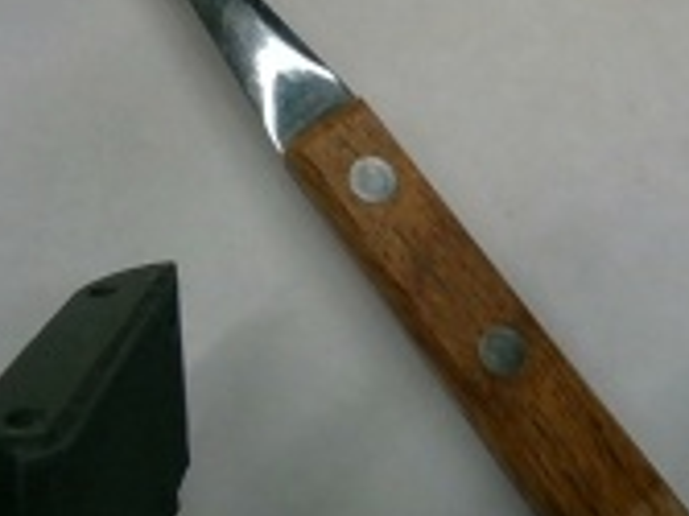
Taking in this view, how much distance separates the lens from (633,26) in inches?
5.32

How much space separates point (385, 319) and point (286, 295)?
1.4cm

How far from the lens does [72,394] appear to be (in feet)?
0.22

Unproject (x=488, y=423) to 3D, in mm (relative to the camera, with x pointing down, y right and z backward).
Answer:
(20, 18, -109)

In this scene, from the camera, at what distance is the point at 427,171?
12.8 cm

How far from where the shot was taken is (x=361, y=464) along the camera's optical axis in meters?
0.12

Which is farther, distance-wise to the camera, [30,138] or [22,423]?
[30,138]

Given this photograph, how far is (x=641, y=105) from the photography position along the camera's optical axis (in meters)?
0.13

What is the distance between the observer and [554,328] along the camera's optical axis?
0.12 m

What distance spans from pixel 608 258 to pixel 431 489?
41 mm

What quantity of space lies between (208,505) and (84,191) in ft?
0.15

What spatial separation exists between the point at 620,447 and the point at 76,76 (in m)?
0.09

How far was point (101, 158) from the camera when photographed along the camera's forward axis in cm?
12.5

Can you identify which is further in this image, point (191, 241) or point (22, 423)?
point (191, 241)

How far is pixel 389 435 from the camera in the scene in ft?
0.39

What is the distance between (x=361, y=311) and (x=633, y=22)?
62mm

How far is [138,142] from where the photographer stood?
0.13m

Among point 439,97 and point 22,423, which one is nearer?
point 22,423

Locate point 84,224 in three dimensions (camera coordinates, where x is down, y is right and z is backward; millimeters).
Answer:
(-4, -35, -123)

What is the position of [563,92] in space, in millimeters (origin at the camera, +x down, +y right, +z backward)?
(-24, 32, -132)

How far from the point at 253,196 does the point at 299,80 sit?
17 mm
